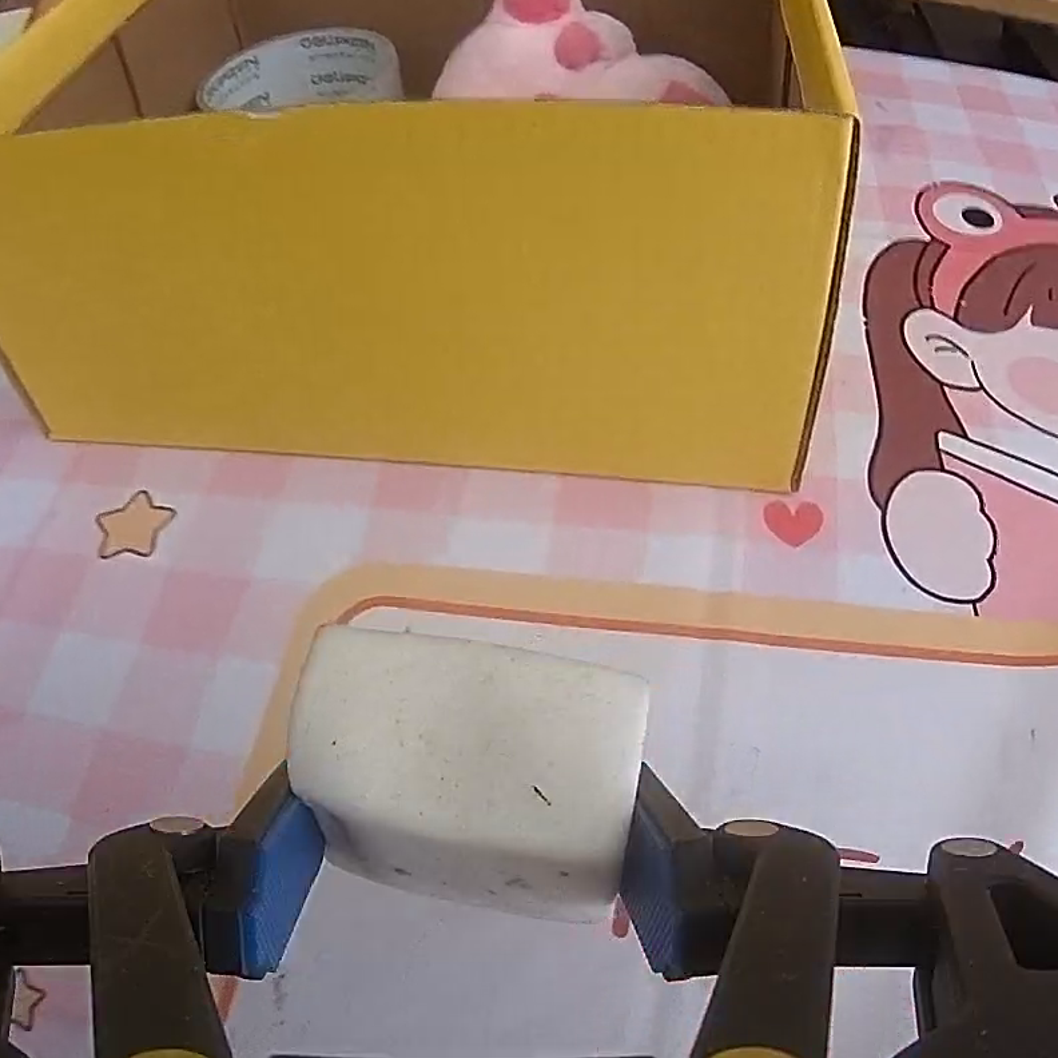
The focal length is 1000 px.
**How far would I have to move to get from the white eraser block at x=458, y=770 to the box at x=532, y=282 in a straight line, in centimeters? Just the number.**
13.7

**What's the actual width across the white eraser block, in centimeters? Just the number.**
4.5

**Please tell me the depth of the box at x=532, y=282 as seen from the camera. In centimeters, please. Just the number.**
22.5

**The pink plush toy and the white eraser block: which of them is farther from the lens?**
pink plush toy

